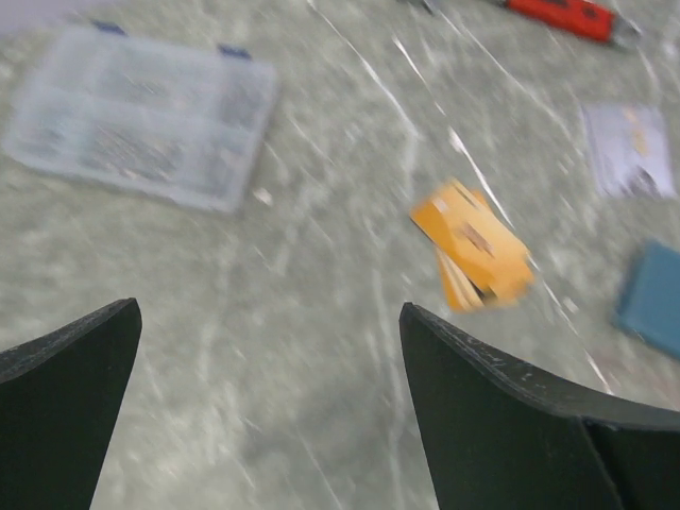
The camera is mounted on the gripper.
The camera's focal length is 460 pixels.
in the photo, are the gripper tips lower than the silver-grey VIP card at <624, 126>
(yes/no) Yes.
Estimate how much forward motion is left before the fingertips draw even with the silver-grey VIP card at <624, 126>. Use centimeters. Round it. 27
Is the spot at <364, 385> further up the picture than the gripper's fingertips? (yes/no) No.
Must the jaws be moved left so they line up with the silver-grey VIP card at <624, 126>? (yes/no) No.
